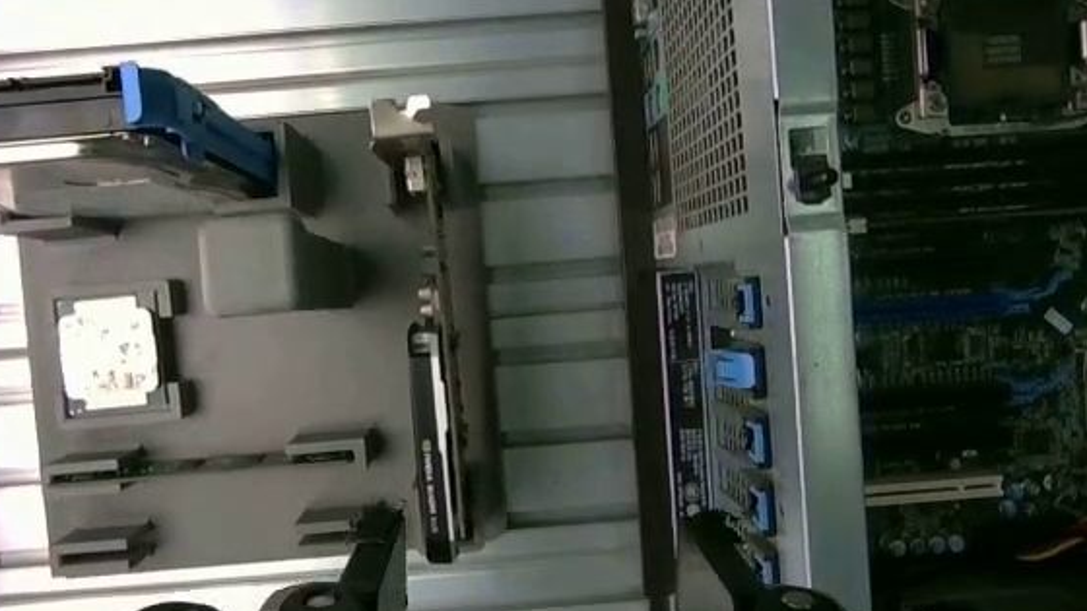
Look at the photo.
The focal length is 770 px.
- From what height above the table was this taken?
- 357 millimetres
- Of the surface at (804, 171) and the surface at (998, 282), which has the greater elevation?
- The surface at (804, 171)
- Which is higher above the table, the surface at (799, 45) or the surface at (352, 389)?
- The surface at (799, 45)
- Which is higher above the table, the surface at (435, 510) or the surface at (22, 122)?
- The surface at (22, 122)
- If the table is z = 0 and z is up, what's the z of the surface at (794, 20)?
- 155 millimetres
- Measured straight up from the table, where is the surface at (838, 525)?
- 155 millimetres
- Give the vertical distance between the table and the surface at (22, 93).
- 151 millimetres
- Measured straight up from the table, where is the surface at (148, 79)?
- 155 millimetres
